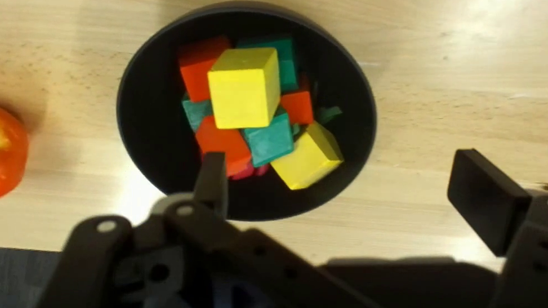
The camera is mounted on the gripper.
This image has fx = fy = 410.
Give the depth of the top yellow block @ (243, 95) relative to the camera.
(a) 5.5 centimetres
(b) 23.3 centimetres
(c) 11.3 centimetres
(b)
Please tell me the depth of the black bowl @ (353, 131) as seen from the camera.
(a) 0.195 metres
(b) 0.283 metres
(b)
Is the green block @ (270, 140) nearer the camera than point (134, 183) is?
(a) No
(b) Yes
(b)
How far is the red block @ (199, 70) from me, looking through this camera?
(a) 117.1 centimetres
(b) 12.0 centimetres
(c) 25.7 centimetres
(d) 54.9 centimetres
(c)
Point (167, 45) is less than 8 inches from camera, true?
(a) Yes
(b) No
(b)
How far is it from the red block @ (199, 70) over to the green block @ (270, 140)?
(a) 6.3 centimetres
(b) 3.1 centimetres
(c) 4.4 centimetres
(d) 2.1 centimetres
(a)
